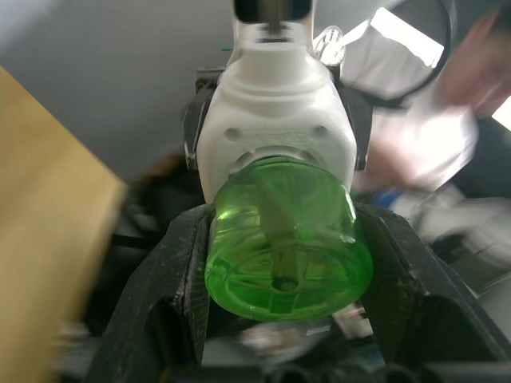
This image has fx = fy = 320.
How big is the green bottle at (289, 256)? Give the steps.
Physical span ≈ 4.5 cm
Edges: (289, 158), (289, 320)
Span in pixels = 320 - 158 = 162 px
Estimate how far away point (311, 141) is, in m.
0.100
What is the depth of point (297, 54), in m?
0.096
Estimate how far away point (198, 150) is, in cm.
10.7
